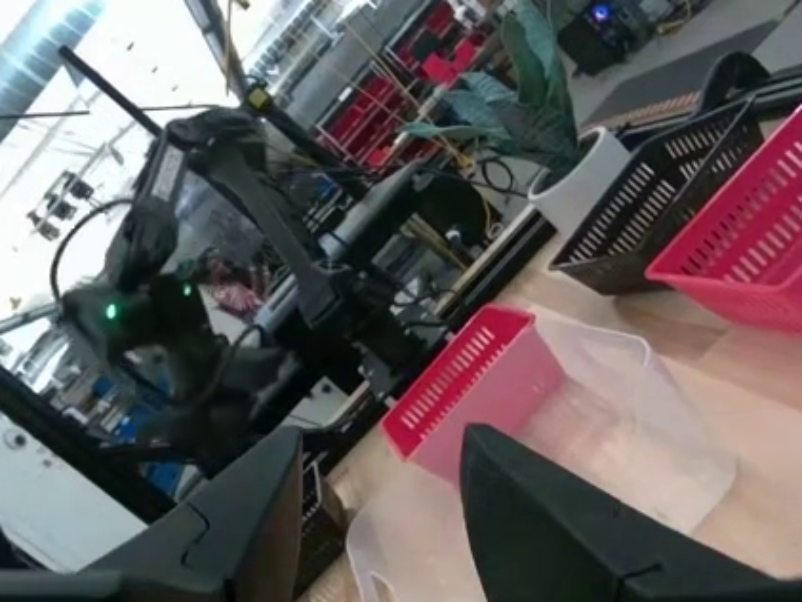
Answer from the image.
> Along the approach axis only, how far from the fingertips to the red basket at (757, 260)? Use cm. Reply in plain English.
Ignoring sideways offset, the red basket at (757, 260) is ahead of the fingertips along the tool axis by 28.1 centimetres.
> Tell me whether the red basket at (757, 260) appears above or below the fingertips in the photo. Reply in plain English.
The red basket at (757, 260) appears above the fingertips in the photo.
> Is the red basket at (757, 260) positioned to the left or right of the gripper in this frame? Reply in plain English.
From the hand's current position, the red basket at (757, 260) is to the right.
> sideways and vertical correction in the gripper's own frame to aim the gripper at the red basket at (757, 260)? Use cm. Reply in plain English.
The sideways and vertical offset from the gripper's axis to the red basket at (757, 260) is 25.9 centimetres to the right and 2.8 centimetres down.
